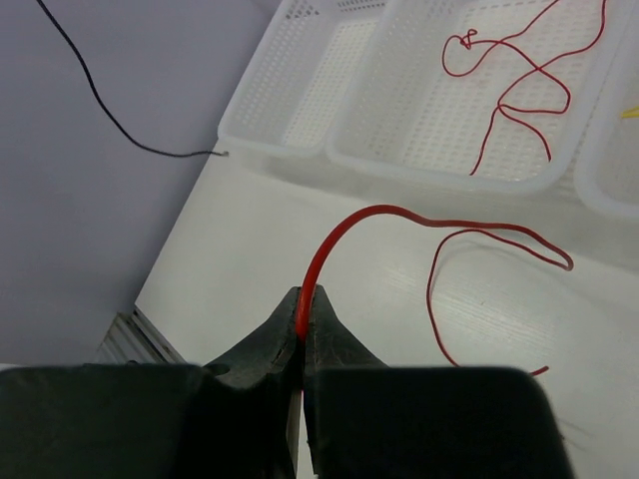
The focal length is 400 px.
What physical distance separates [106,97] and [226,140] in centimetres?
28.0

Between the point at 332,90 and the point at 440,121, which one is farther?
the point at 332,90

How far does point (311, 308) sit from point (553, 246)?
1.165 ft

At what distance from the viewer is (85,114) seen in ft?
2.313

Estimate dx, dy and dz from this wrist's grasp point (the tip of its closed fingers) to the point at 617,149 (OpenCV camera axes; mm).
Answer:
(237, -92, 156)

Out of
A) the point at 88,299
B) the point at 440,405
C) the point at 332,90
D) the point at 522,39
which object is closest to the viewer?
the point at 440,405

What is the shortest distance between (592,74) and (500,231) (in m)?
0.164

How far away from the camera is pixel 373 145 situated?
0.507 metres

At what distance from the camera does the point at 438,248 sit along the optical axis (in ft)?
1.492

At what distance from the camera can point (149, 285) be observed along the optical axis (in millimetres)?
818

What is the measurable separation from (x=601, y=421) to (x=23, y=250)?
86.5 cm

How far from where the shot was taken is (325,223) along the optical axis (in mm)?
578

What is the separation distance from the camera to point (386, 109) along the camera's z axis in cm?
50.8

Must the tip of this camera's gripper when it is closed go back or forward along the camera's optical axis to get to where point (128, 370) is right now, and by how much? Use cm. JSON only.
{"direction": "back", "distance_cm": 11.5}

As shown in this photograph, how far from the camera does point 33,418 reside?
3.1 cm

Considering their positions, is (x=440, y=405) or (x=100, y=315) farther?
(x=100, y=315)

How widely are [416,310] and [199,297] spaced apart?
0.412m

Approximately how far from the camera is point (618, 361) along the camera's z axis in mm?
324

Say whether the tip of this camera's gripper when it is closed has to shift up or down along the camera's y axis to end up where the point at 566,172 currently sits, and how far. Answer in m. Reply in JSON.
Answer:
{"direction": "up", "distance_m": 0.075}

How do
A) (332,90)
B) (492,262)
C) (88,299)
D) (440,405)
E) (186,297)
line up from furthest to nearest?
(88,299) > (186,297) > (332,90) > (492,262) > (440,405)

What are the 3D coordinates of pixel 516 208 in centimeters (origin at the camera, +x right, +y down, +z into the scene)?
(20.8, -3.6, 41.7)

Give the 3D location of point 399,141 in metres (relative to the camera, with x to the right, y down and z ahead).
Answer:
(0.105, -0.135, 0.528)

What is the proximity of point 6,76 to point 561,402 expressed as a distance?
2.829 feet

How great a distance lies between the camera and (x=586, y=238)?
36.9cm

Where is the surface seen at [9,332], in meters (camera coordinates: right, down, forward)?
(-0.580, 0.168, 0.725)

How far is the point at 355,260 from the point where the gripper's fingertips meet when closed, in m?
0.377
